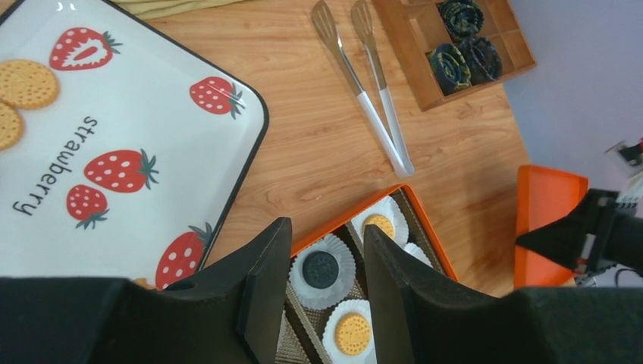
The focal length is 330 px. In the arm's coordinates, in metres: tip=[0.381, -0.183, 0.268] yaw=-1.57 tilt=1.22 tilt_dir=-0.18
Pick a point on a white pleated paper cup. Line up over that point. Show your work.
White pleated paper cup: pixel (318, 299)
Where the gripper would land: (225, 260)
Gap right in the image ≈ 0.111 m
Gap up in the image ≈ -0.039 m
Image right, in the arm's axes = (cos(yaw), sin(yaw)) = (cos(-1.57), sin(-1.57)) = (0.001, -1.000)
Image up, in the arm's axes = (-sin(yaw), cos(yaw)) = (1.000, 0.001)
Move = gap right × image right + gap up × image up = 0.111 × (0.001, -1.000) + (-0.039) × (1.000, 0.001) = (-0.039, -0.111) m
New position = tip + move = (0.381, -0.183) + (-0.039, -0.111) = (0.342, -0.294) m
Length of the move = √((-0.039)² + (-0.111)²) = 0.118 m
Lined up before moving (within 0.02 m)? 0.118 ≥ 0.02, so no
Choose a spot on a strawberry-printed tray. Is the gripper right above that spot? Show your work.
Strawberry-printed tray: pixel (123, 167)
Where the gripper would land: (225, 260)
Gap right in the image ≈ -0.114 m
Gap up in the image ≈ 0.087 m
Image right, in the arm's axes = (cos(yaw), sin(yaw)) = (cos(-1.57), sin(-1.57)) = (0.001, -1.000)
Image up, in the arm's axes = (-sin(yaw), cos(yaw)) = (1.000, 0.001)
Move = gap right × image right + gap up × image up = -0.114 × (0.001, -1.000) + 0.087 × (1.000, 0.001) = (0.087, 0.114) m
New position = tip + move = (0.381, -0.183) + (0.087, 0.114) = (0.468, -0.069) m
Length of the move = √(0.087² + 0.114²) = 0.143 m
Lined up (within 0.02 m)? 0.143 ≥ 0.02, so no
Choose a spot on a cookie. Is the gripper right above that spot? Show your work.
Cookie: pixel (29, 87)
Where the gripper would land: (225, 260)
Gap right in the image ≈ -0.201 m
Gap up in the image ≈ 0.145 m
Image right, in the arm's axes = (cos(yaw), sin(yaw)) = (cos(-1.57), sin(-1.57)) = (0.001, -1.000)
Image up, in the arm's axes = (-sin(yaw), cos(yaw)) = (1.000, 0.001)
Move = gap right × image right + gap up × image up = -0.201 × (0.001, -1.000) + 0.145 × (1.000, 0.001) = (0.145, 0.201) m
New position = tip + move = (0.381, -0.183) + (0.145, 0.201) = (0.526, 0.018) m
Length of the move = √(0.145² + 0.201²) = 0.248 m
Lined up (within 0.02 m)? 0.248 ≥ 0.02, so no
